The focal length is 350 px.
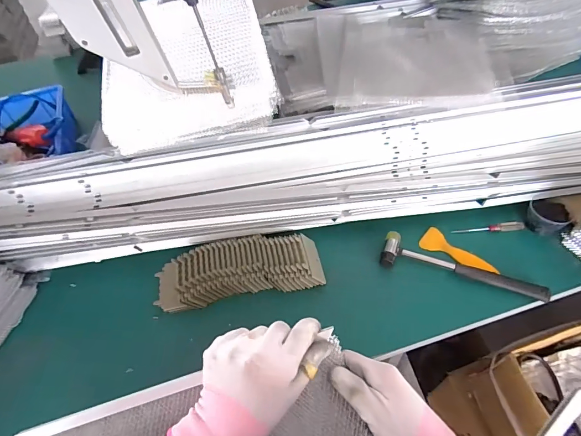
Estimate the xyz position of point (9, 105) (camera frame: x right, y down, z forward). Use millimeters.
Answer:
(-666, -265, 838)

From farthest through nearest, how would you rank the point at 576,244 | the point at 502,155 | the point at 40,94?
the point at 40,94
the point at 502,155
the point at 576,244

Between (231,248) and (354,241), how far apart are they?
216 mm

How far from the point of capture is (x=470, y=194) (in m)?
0.599

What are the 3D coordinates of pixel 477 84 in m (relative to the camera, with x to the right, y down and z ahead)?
(0.307, -0.219, 0.580)

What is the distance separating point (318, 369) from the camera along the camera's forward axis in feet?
1.143

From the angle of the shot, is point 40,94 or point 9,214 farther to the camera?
point 40,94

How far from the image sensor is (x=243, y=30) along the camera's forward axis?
0.547 meters

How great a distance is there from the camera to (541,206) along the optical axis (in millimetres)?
612

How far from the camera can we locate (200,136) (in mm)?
576

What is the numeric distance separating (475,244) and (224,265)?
432 mm

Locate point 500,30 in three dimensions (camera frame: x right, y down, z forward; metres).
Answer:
(0.455, -0.407, 0.768)

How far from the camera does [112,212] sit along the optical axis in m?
0.578

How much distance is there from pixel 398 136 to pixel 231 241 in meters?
0.335

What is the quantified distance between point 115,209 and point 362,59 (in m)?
0.499

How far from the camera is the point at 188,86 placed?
0.376 meters

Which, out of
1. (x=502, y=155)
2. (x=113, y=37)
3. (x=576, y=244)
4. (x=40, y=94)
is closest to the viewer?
(x=113, y=37)

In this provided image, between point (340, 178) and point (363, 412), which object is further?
point (340, 178)

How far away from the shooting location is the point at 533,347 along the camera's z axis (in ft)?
1.981

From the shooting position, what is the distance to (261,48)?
1.758 feet

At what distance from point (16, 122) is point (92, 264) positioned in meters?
0.482

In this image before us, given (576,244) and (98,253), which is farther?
(98,253)

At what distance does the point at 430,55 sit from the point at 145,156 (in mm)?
539
